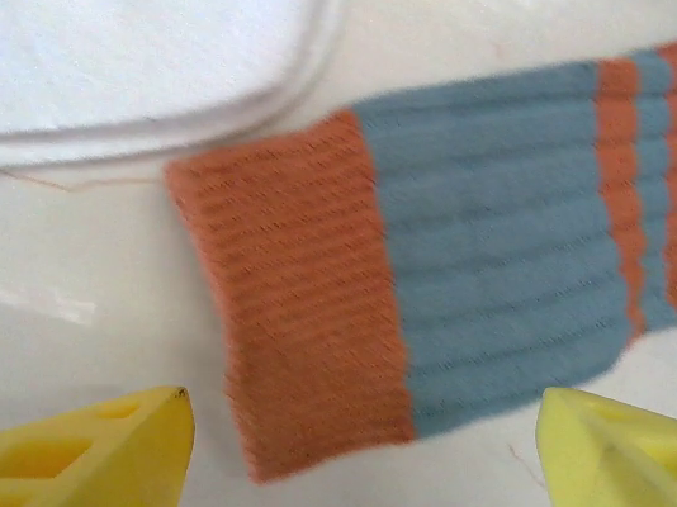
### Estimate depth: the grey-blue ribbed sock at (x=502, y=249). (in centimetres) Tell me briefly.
I'd estimate 12.0 centimeters.

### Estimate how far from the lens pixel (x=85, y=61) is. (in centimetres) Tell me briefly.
Approximately 9.9 centimeters.

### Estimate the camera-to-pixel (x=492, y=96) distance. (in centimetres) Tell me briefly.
I'd estimate 11.3 centimeters.

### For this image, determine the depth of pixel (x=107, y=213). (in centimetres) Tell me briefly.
It's roughly 11.0 centimeters from the lens.

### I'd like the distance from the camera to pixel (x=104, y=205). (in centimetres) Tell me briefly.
Approximately 10.9 centimeters.

